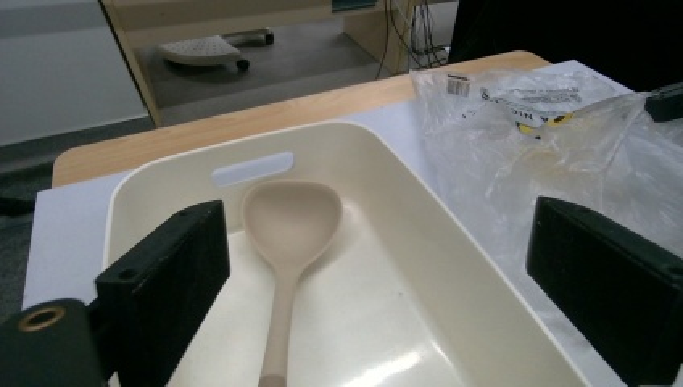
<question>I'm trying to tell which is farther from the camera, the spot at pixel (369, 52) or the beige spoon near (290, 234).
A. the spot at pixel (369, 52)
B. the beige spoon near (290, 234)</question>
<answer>A</answer>
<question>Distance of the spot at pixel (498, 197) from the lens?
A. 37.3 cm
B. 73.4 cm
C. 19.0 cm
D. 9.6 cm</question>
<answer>A</answer>
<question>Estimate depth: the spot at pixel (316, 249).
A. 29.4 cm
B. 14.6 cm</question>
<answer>A</answer>
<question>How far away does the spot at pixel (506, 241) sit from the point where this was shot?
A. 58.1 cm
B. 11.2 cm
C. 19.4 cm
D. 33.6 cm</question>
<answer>D</answer>
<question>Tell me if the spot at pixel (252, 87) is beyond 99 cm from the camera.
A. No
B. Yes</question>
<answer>B</answer>
